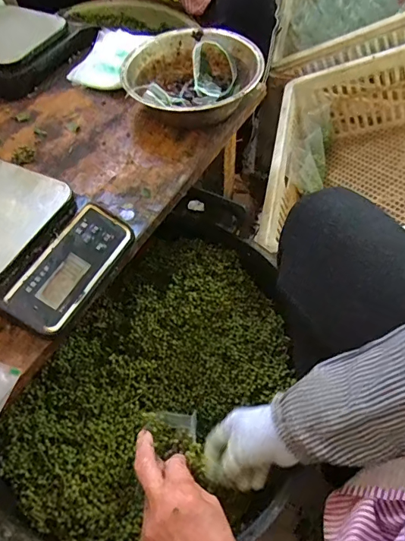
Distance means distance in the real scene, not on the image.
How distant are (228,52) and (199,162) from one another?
195mm

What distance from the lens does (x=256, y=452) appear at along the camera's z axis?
1.388ft

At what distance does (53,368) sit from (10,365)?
24.5 centimetres

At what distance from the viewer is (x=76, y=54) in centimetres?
71.7

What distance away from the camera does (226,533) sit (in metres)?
0.363

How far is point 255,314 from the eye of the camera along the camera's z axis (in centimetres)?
62.2

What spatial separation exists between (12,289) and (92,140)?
10.64 inches

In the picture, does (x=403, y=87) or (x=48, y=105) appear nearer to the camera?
(x=48, y=105)

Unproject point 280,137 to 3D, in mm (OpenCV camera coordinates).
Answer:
(143, -244, 796)

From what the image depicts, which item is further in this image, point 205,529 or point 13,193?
point 13,193

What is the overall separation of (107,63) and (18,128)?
0.593 ft

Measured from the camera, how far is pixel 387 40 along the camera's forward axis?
857 millimetres

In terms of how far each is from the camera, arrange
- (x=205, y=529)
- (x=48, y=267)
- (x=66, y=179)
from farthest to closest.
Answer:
(x=66, y=179), (x=48, y=267), (x=205, y=529)

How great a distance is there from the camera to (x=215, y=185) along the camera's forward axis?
2.676ft

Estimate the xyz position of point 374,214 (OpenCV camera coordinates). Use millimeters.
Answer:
(186, -60, 466)

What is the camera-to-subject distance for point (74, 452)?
0.519 metres

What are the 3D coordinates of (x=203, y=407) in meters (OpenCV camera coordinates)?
(0.002, 0.184, 0.579)

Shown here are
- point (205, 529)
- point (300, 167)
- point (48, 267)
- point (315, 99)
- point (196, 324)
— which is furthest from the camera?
point (315, 99)

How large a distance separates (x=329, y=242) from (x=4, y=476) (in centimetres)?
47.2

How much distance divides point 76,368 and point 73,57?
50.4cm

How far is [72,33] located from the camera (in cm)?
71.1

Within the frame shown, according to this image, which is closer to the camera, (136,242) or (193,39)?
(136,242)

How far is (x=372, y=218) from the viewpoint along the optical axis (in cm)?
46.1
